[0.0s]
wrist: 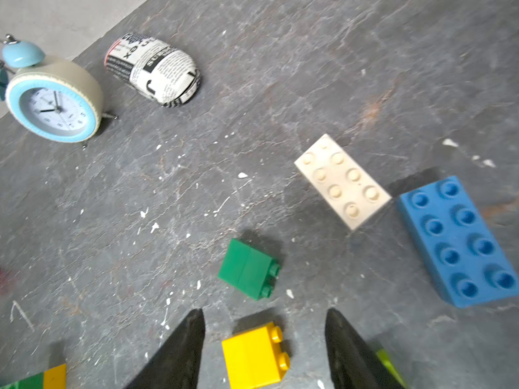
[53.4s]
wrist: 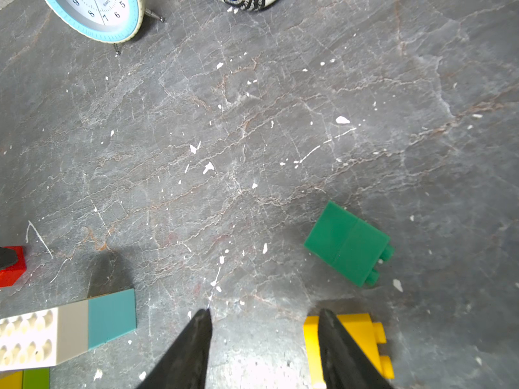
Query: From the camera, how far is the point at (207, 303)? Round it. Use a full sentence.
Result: The z-distance from the camera to the point at (207, 303) is 17 centimeters.
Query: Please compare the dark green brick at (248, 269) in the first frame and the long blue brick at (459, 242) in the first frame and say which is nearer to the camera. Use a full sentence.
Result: Of the long blue brick at (459, 242) in the first frame and the dark green brick at (248, 269) in the first frame, the one nearer the lens is the long blue brick.
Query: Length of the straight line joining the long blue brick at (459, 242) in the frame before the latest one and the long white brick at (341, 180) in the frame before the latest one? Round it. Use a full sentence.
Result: The long white brick at (341, 180) in the frame before the latest one lies at a distance from the long blue brick at (459, 242) in the frame before the latest one of about 7 centimeters.
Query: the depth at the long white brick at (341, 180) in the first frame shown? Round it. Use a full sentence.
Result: The picture puts the long white brick at (341, 180) in the first frame shown at a depth of 15 centimeters.
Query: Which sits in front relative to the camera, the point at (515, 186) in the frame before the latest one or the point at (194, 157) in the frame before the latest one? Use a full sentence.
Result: In the depth comparison of the point at (515, 186) in the frame before the latest one and the point at (194, 157) in the frame before the latest one, the closer one is the point at (515, 186) in the frame before the latest one.
